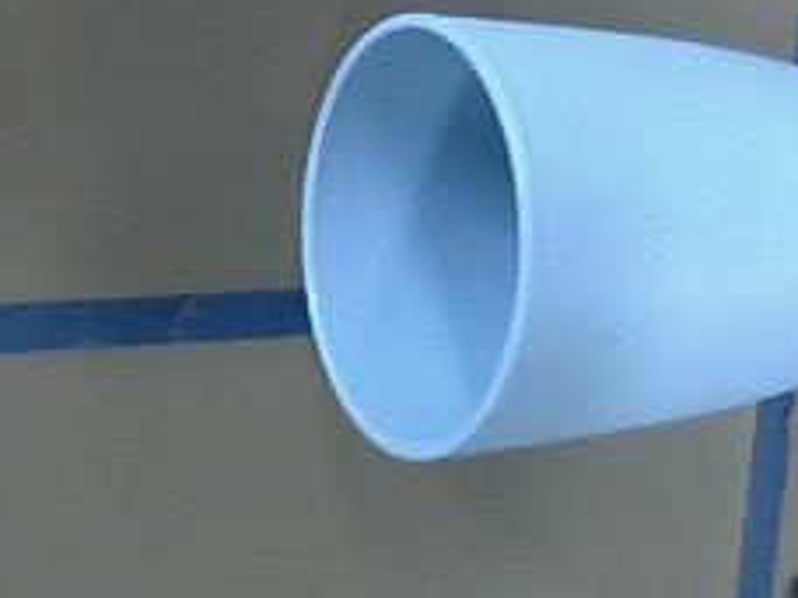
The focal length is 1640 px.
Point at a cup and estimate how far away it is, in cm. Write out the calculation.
Pixel: (617, 239)
Edges: (606, 33), (653, 426)
Size in the image = sqrt((653 - 606)^2 + (426 - 33)^2) = 396 px
Real size ≈ 6.8 cm
Depth = focal length * real size / size in the image = 1640 * 6.8 / 396 = 28.2 cm
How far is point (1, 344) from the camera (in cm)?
31.2
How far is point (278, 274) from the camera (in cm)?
32.5
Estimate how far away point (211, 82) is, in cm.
31.4
